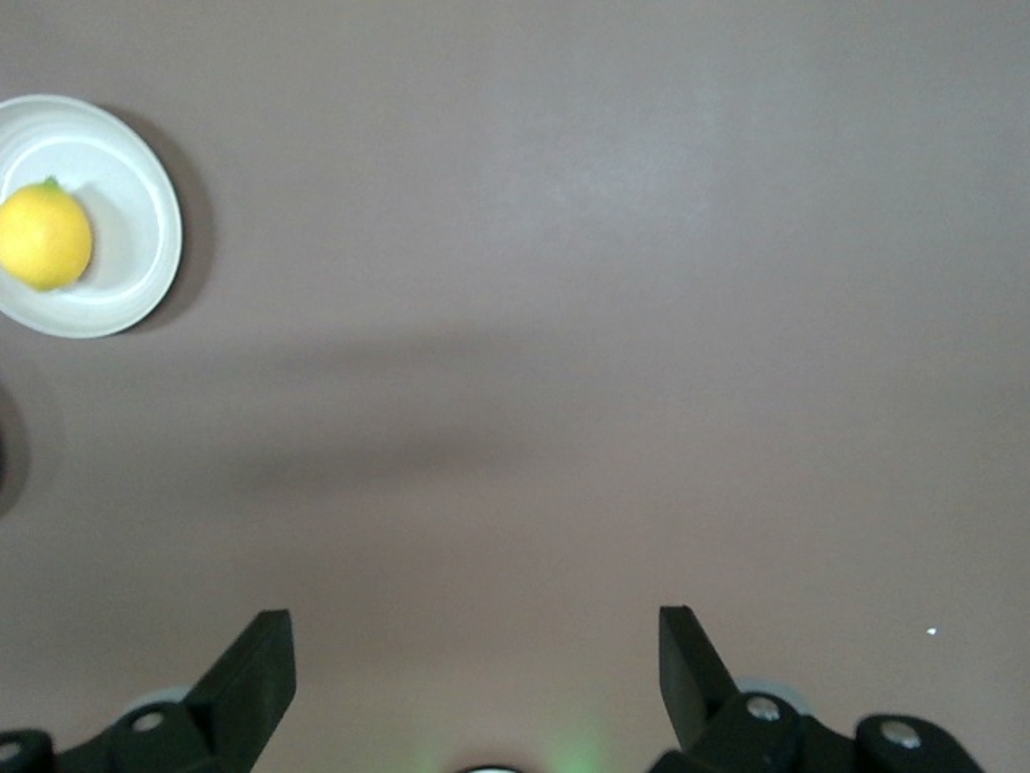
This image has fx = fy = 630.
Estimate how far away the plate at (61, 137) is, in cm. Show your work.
True span ~ 19.7 cm
Opposite edges: (90, 105), (90, 337)
Apparent span = 337 - 105 = 232 px
Depth = focal length * true span / apparent span = 630 * 19.7 / 232 = 53.5 cm
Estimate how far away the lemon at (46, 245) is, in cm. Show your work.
True span ~ 9.1 cm
Opposite edges: (46, 179), (46, 290)
Apparent span = 290 - 179 = 111 px
Depth = focal length * true span / apparent span = 630 * 9.1 / 111 = 51.6 cm
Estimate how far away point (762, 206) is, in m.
0.552
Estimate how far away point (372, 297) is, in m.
0.569
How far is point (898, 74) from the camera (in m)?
0.527
